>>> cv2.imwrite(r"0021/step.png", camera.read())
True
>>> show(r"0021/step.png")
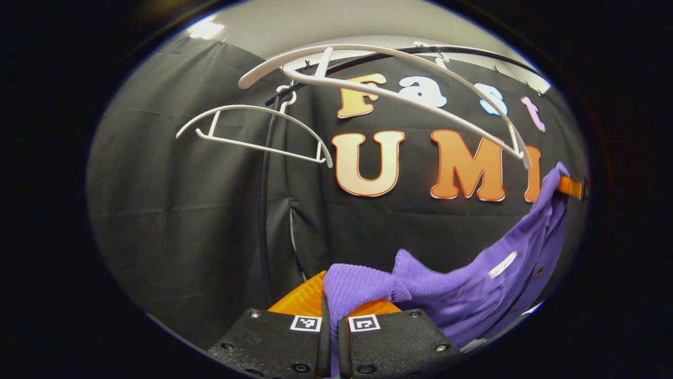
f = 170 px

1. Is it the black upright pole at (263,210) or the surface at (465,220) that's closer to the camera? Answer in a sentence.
That's the black upright pole at (263,210).
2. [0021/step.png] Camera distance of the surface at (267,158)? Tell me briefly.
About 307 mm.
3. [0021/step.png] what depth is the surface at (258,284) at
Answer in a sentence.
The surface at (258,284) sits about 553 mm away.
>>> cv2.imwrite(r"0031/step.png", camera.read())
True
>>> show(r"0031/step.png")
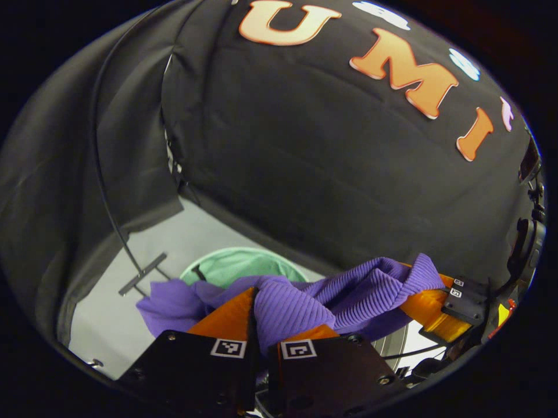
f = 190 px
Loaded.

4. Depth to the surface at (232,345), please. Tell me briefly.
Around 62 mm.
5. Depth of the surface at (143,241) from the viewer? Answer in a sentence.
The depth is 702 mm.
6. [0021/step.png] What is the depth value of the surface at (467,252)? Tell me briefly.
479 mm or so.
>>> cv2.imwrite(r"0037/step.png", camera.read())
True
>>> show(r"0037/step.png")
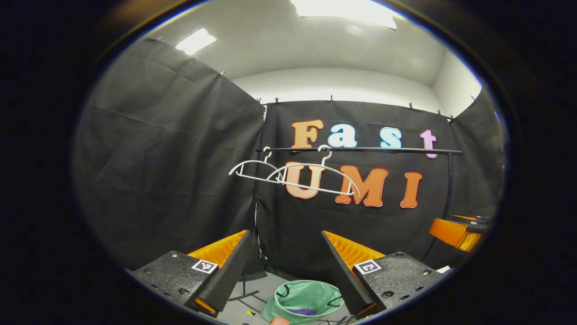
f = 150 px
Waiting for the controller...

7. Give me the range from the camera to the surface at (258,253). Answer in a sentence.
The depth is 959 mm.
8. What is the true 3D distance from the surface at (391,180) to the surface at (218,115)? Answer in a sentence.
My estimate is 1344 mm.
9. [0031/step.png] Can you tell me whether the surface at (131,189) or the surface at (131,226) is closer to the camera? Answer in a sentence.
The surface at (131,189) is nearer the lens.
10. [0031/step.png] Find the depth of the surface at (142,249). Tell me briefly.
Approximately 678 mm.
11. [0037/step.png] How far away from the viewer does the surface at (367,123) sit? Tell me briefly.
Depth: 950 mm.
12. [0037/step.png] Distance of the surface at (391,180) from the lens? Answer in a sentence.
It's about 842 mm away.
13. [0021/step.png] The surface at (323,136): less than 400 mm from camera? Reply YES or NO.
NO
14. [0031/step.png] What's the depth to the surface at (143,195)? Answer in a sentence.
I'd say 605 mm.
